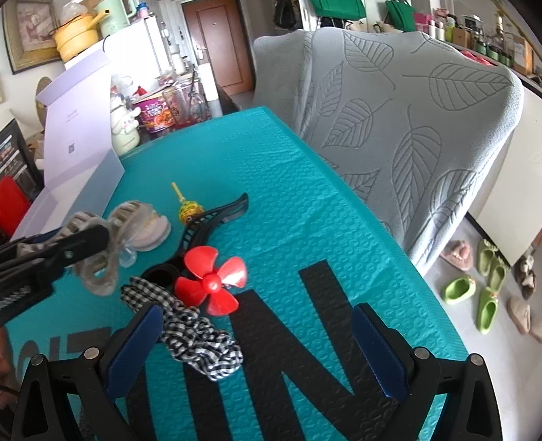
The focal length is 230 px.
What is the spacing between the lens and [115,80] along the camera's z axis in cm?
55.8

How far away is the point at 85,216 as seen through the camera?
12.7 centimetres

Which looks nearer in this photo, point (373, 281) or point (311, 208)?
point (373, 281)

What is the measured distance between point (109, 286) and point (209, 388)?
4.18 inches

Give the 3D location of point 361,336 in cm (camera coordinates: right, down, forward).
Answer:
(4.3, 5.2, 9.0)

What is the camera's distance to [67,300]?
0.171 metres

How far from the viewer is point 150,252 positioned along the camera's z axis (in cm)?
20.8

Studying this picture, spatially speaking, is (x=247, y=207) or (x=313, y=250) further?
(x=247, y=207)

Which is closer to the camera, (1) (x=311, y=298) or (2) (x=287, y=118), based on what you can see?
(1) (x=311, y=298)

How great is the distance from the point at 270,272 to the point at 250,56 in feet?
13.285

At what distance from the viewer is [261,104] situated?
2.713ft

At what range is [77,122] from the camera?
0.310 meters

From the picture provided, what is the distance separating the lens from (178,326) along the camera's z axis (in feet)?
0.370

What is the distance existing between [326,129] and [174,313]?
428 mm

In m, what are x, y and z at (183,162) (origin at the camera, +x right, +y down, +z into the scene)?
(-0.133, -0.091, 0.324)

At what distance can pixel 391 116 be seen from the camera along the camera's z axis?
0.996 feet

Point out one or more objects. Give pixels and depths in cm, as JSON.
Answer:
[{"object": "red propeller", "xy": [212, 280], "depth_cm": 14.9}, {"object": "black hair clip", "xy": [217, 217], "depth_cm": 21.0}, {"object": "yellow lollipop", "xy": [188, 210], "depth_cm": 21.2}, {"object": "black-and-white checked scrunchie", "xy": [199, 336], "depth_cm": 11.6}, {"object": "round white disc", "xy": [153, 229], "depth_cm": 21.6}]

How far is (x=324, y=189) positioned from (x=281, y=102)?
0.599 metres
